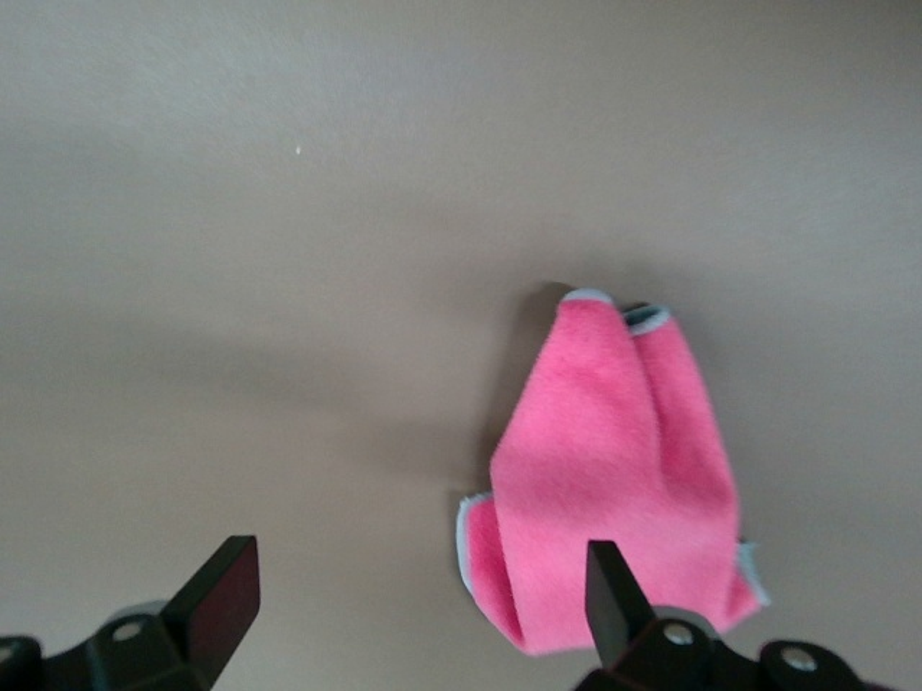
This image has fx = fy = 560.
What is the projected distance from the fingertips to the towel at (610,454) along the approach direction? 100 mm
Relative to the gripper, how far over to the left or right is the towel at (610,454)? right: 81 mm
